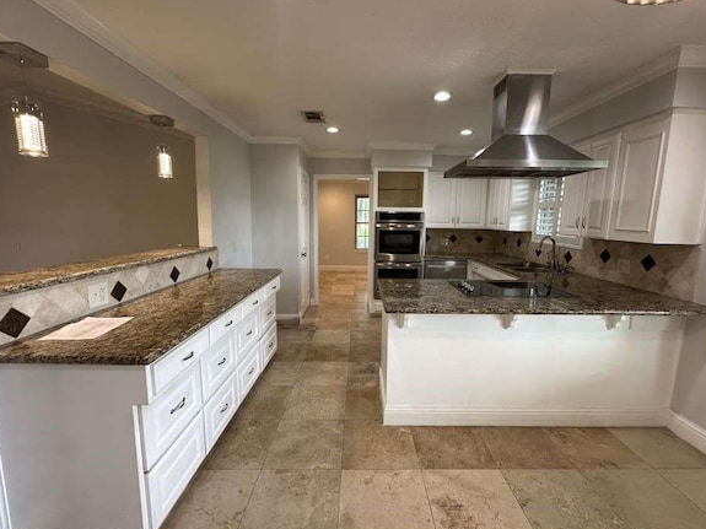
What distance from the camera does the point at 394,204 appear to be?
15.1 ft

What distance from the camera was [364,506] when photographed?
5.37ft

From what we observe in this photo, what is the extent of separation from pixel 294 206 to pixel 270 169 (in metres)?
0.56

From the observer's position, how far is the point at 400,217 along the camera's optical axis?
14.9 feet

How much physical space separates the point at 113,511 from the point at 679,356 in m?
3.40

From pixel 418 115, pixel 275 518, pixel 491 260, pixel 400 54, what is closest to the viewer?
pixel 275 518

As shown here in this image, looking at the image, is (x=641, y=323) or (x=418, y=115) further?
(x=418, y=115)

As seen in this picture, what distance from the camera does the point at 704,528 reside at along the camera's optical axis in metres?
1.47

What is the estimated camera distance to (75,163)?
4.15 metres

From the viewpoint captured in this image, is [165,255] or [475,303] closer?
[475,303]

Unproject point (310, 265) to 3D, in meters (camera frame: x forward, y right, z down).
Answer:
(5.35, -0.70, 0.02)

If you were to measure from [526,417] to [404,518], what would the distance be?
121 centimetres

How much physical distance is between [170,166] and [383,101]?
1.87 m

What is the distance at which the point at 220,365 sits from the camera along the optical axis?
2042mm

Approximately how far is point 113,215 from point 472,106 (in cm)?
464

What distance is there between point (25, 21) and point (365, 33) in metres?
1.53

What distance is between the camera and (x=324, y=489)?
1.75 m

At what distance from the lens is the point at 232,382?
224 cm

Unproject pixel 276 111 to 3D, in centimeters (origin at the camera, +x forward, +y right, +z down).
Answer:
(311, -73, -149)

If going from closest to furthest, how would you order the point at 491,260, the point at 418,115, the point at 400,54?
the point at 400,54
the point at 418,115
the point at 491,260

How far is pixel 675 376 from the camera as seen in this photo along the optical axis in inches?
85.4

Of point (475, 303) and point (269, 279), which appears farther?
point (269, 279)

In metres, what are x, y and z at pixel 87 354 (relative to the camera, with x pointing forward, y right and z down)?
(1.30, -1.04, 0.35)
